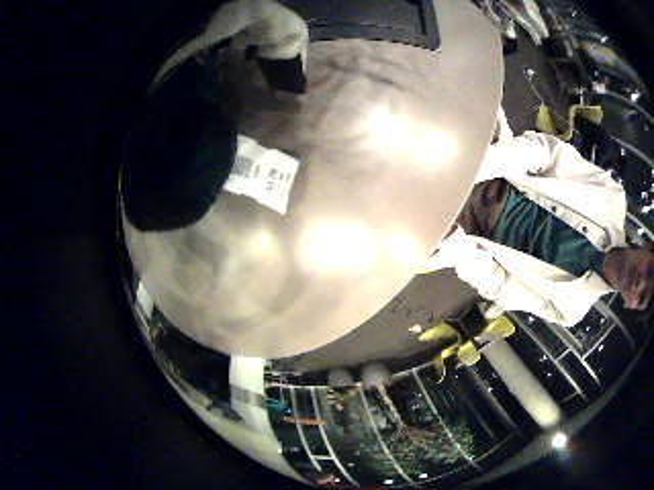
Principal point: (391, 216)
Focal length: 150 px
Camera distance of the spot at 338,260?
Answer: I'd estimate 0.121 m.
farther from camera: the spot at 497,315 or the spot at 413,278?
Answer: That's the spot at 497,315.
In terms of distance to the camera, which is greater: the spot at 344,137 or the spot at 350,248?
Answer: The spot at 350,248, I'd say.
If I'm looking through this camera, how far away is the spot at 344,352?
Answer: It's about 1.560 m away.
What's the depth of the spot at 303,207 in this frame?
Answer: That's 0.096 m.
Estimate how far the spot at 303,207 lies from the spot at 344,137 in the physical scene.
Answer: My estimate is 0.054 m.
